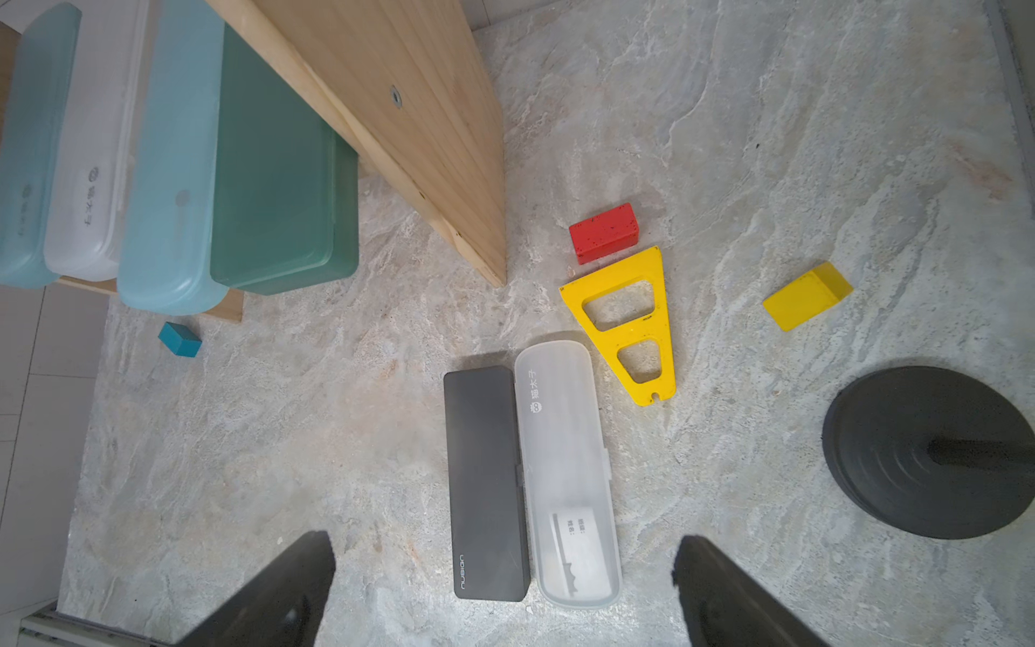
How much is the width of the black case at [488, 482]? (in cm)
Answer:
7.2cm wide.
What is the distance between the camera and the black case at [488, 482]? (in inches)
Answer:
13.5in.
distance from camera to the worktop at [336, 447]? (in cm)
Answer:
I'd say 43.0cm.
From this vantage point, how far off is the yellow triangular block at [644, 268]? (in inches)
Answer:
Around 13.2in.
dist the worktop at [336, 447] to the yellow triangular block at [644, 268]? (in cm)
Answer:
It's about 38.5cm.
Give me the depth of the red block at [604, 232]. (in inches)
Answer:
Roughly 13.3in.
